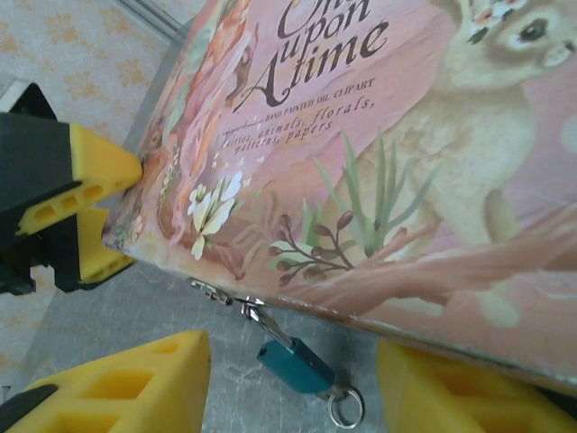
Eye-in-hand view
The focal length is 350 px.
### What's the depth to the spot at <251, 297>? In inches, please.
Its depth is about 3.7 inches.

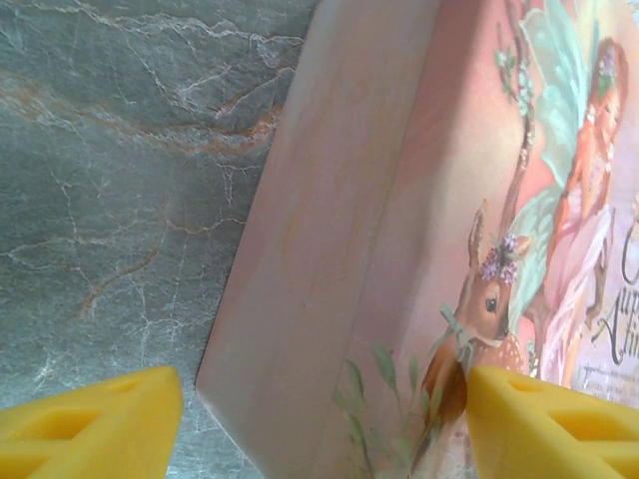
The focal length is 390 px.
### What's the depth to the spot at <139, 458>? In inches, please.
Its depth is about 2.9 inches.

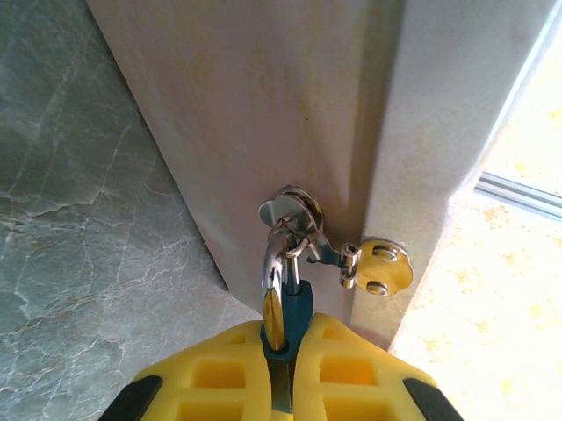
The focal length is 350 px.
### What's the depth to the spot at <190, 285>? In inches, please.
Its depth is about 6.3 inches.

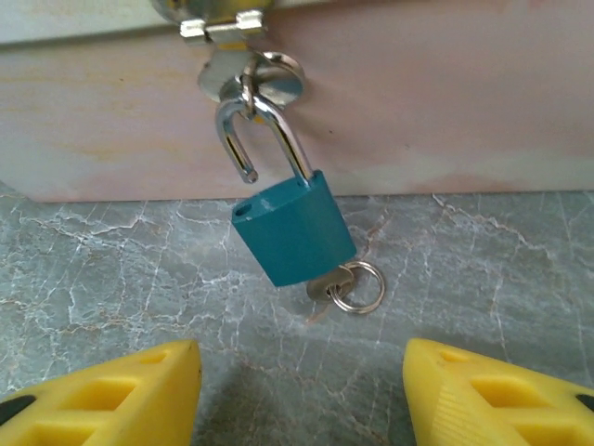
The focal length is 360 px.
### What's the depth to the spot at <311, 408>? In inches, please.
Its depth is about 3.8 inches.

